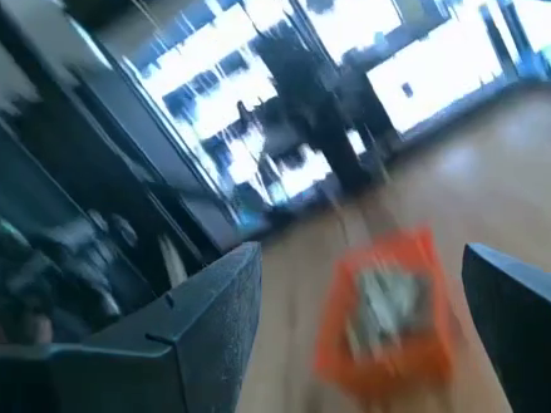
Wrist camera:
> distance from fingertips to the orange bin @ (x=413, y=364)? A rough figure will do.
22 cm
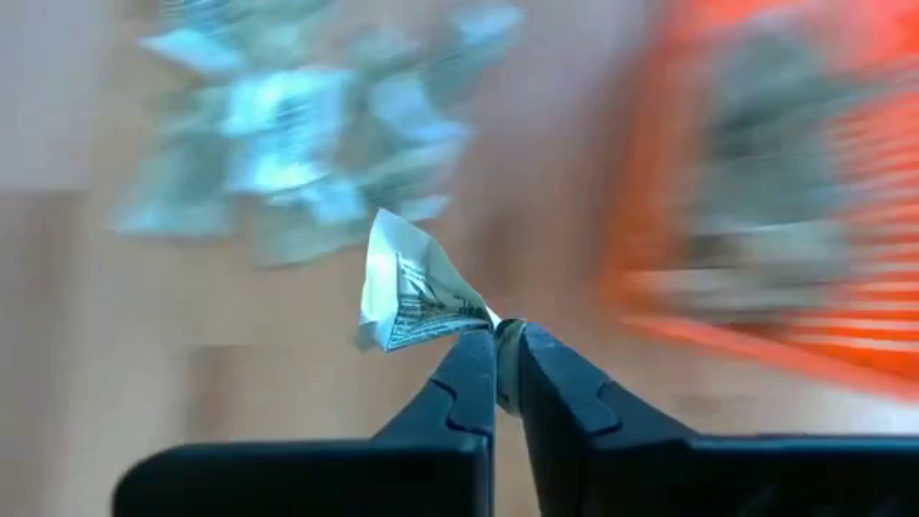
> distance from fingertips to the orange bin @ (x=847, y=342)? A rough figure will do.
15 cm
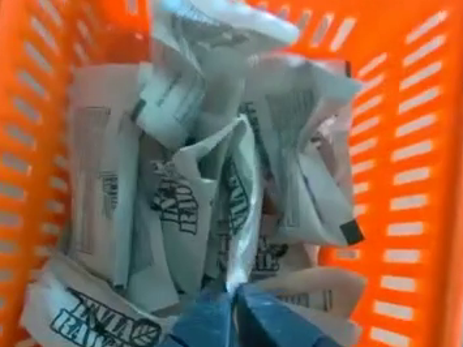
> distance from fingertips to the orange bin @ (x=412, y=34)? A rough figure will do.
9 cm
